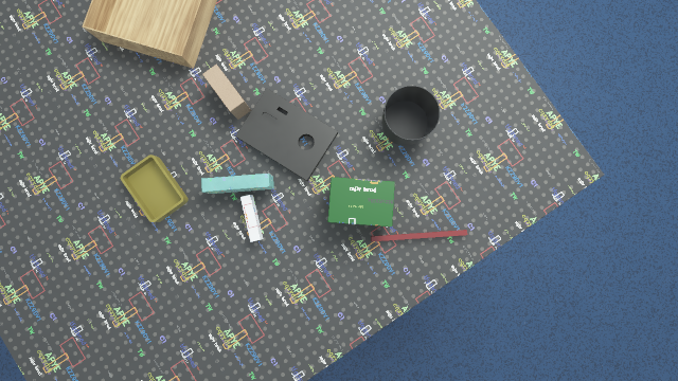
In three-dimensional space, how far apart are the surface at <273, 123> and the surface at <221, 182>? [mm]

158

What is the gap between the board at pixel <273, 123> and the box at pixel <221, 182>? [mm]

28

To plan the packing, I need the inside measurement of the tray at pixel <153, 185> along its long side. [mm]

108

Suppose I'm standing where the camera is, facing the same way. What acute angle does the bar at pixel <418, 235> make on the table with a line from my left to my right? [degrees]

4

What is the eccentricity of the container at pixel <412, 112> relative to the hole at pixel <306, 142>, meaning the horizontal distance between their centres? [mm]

207

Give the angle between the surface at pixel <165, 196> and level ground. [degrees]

0

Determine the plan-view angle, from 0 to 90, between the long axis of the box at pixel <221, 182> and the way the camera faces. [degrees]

86

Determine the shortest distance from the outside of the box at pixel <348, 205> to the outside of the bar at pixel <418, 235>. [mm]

18

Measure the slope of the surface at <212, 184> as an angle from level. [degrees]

1

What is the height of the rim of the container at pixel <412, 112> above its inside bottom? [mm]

72

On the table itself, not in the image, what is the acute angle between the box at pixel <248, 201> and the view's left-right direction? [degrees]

76

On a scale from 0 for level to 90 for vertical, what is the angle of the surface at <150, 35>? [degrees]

0

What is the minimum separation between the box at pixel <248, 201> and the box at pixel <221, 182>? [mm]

10

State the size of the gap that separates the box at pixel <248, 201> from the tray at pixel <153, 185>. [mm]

114

